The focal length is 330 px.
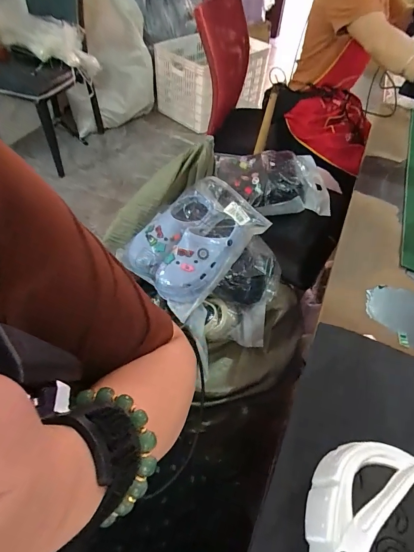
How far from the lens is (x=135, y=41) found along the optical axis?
1788mm

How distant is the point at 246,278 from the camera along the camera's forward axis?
0.79 m

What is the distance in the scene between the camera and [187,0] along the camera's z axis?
73.28 inches

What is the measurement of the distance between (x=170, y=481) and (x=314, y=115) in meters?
1.12

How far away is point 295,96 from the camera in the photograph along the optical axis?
1113 mm

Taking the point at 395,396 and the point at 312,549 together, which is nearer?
the point at 312,549

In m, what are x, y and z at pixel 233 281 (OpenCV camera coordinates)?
(0.064, 0.014, 0.797)

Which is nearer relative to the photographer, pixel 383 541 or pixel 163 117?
pixel 383 541

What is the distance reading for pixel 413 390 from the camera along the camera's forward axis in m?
0.38

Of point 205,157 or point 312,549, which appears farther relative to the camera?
point 205,157

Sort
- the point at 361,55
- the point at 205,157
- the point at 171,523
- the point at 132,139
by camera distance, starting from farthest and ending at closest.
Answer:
the point at 132,139 → the point at 361,55 → the point at 205,157 → the point at 171,523

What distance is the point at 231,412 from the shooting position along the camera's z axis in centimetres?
76.4

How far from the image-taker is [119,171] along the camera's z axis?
185.4 cm

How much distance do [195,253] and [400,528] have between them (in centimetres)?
55.5

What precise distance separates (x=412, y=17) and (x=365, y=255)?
858 mm

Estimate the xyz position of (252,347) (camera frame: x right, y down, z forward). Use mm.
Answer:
(115, 182, 840)

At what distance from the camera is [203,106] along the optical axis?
5.785 ft

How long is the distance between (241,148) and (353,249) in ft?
2.57

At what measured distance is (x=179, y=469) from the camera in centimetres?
47.1

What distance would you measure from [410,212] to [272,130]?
0.68 m

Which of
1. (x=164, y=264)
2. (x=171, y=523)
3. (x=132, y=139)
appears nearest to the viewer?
(x=171, y=523)

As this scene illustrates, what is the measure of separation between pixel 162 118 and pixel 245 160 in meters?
1.31

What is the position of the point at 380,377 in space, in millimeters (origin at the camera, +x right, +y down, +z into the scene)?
(207, 121, 393)
